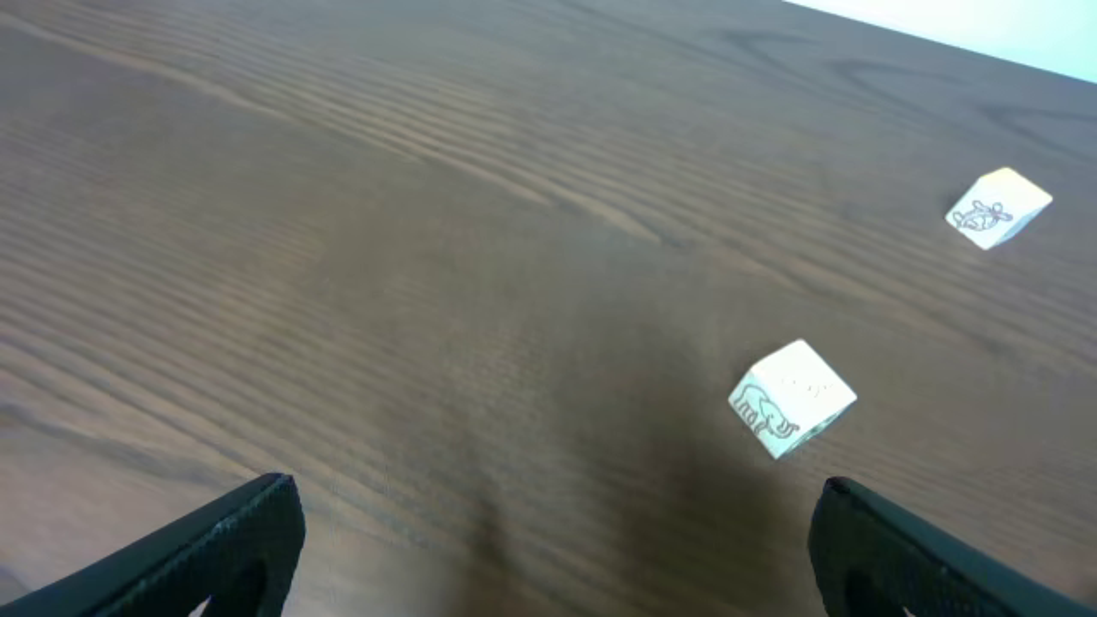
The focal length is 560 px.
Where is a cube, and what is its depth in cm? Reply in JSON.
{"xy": [791, 396], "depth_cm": 20.5}
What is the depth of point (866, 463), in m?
0.225
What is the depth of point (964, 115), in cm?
40.2
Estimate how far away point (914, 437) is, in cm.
23.4
